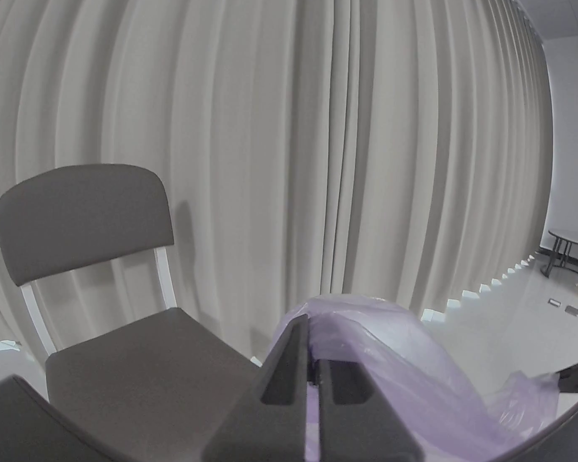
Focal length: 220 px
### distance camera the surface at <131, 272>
55.6 cm

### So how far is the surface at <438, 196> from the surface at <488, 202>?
60.7 cm

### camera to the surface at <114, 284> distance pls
59.4 cm

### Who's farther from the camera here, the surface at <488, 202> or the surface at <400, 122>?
The surface at <488, 202>

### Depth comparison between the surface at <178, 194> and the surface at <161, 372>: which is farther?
The surface at <178, 194>

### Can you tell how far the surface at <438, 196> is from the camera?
83.5 cm

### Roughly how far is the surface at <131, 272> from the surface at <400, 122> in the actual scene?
104.9 cm

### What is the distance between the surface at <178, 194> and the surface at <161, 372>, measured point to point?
48.0 cm

